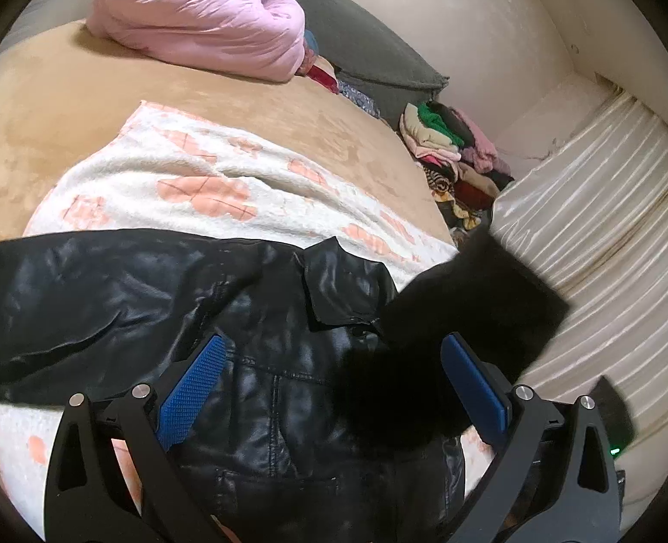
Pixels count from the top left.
Pixel column 202, row 417 is how far from the camera in cm? Roughly is fine. Spell it out.
Answer:
eighteen centimetres
Is the glossy black leather jacket at column 254, row 368 more in the foreground than pixel column 323, row 86? (Y/N)
Answer:
Y
If I'm looking through this camera, how far away is pixel column 349, row 136 in cm? Roughly is fine. Spell it out.
Answer:
ninety-one centimetres
Estimate depth: pixel column 521, row 127. In cm, please. Roughly is fine. Spell it out.
Answer:
one hundred eighty-two centimetres
Tell me if pixel column 241, row 72 is farther away than pixel column 168, row 91. (Y/N)
Answer:
Y
At what distance from the camera does pixel column 188, row 418 appear in cm? Roughly is fine. Spell it out.
Answer:
seven centimetres
